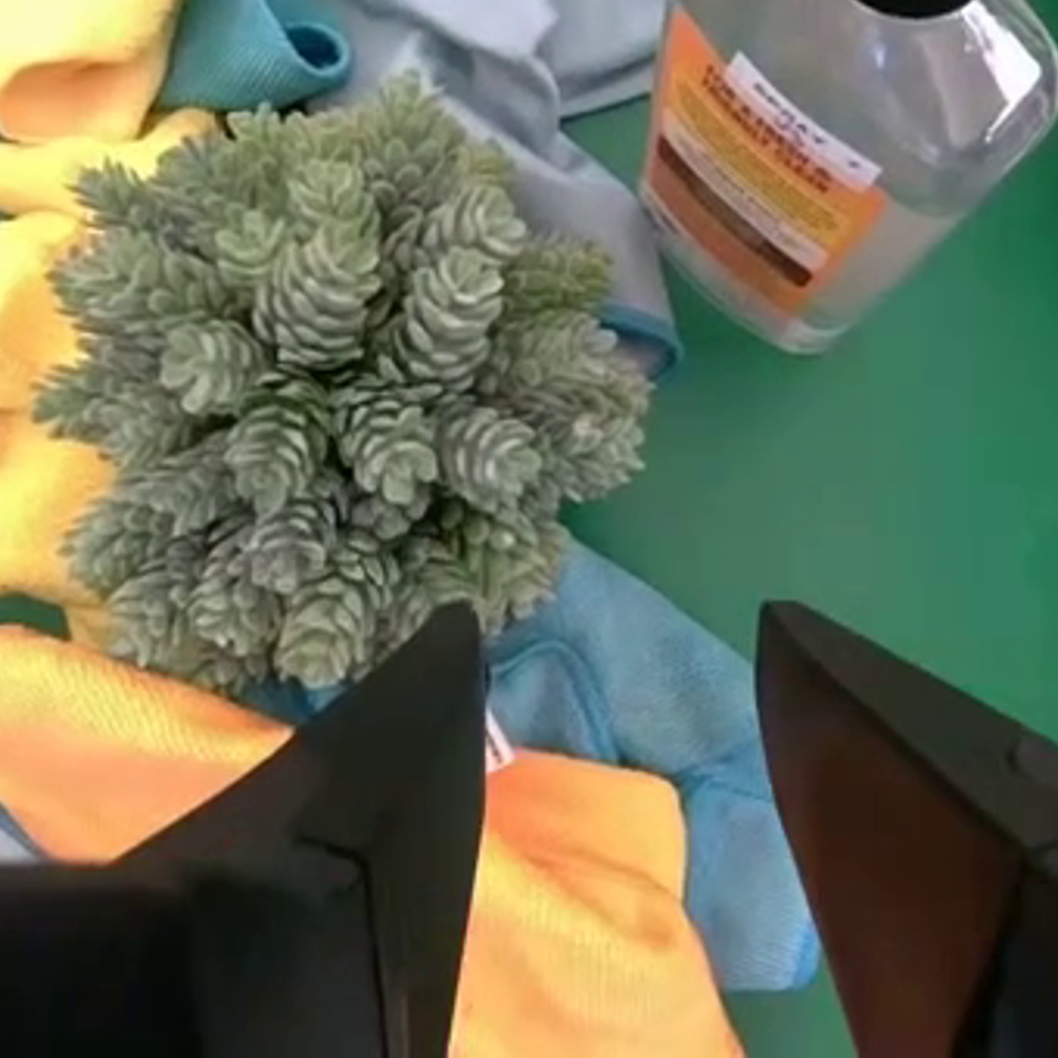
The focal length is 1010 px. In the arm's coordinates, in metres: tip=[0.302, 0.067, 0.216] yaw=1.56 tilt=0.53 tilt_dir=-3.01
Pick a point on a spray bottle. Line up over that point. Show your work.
Spray bottle: pixel (832, 122)
Where the gripper would land: (609, 665)
Gap right in the image ≈ 0.046 m
Gap up in the image ≈ 0.108 m
Image right, in the arm's axes = (cos(yaw), sin(yaw)) = (cos(1.56), sin(1.56)) = (0.011, 1.000)
Image up, in the arm's axes = (-sin(yaw), cos(yaw)) = (-1.000, 0.011)
Move = gap right × image right + gap up × image up = 0.046 × (0.011, 1.000) + 0.108 × (-1.000, 0.011) = (-0.107, 0.047) m
New position = tip + move = (0.302, 0.067) + (-0.107, 0.047) = (0.195, 0.114) m
Distance to move = √((-0.107)² + 0.047²) = 0.117 m
Lined up to begin with (within 0.02 m)? 0.117 ≥ 0.02, so no
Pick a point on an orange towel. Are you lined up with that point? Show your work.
Orange towel: pixel (150, 763)
Where the gripper would land: (609, 665)
Gap right in the image ≈ -0.104 m
Gap up in the image ≈ -0.023 m
Image right, in the arm's axes = (cos(yaw), sin(yaw)) = (cos(1.56), sin(1.56)) = (0.011, 1.000)
Image up, in the arm's axes = (-sin(yaw), cos(yaw)) = (-1.000, 0.011)
Move = gap right × image right + gap up × image up = -0.104 × (0.011, 1.000) + (-0.023) × (-1.000, 0.011) = (0.022, -0.104) m
New position = tip + move = (0.302, 0.067) + (0.022, -0.104) = (0.324, -0.037) m
Distance to move = √(0.022² + (-0.104)²) = 0.106 m
Lined up (within 0.02 m)? 0.106 ≥ 0.02, so no
